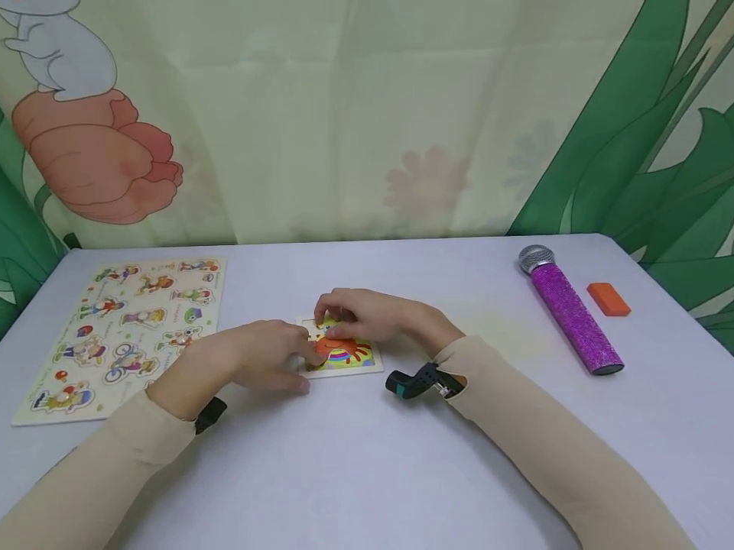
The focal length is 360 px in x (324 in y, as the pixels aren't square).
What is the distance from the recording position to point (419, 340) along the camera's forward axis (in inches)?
16.79

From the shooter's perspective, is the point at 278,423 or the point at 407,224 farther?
the point at 407,224

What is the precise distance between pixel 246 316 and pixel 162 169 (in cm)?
30.1

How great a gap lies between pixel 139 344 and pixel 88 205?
28.0cm

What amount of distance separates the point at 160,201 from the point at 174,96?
0.197 m

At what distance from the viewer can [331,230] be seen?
68.0 cm

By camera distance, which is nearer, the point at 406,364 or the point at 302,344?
the point at 302,344

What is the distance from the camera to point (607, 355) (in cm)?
48.3

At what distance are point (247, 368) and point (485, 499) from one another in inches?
11.15

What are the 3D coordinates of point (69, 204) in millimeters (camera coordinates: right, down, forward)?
(-482, -128, 524)

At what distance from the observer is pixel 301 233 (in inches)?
26.23

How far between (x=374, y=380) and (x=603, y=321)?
0.353 metres

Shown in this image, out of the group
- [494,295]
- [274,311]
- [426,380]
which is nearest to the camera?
[426,380]

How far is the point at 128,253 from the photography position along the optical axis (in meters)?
0.598

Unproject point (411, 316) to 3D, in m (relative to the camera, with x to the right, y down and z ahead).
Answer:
(0.051, 0.054, 0.426)

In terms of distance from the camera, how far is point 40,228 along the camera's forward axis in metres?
0.540

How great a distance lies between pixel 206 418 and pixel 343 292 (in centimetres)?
23.4

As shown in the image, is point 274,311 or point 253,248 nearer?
point 274,311

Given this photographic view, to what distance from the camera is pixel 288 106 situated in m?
0.502

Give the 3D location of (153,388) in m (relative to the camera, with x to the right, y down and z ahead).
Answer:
(-0.195, 0.115, 0.304)

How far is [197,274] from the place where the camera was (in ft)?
1.862

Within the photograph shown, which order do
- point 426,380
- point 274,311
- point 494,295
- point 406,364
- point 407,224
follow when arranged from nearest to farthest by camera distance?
point 426,380 < point 406,364 < point 274,311 < point 494,295 < point 407,224

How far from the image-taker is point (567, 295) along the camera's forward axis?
1.815ft
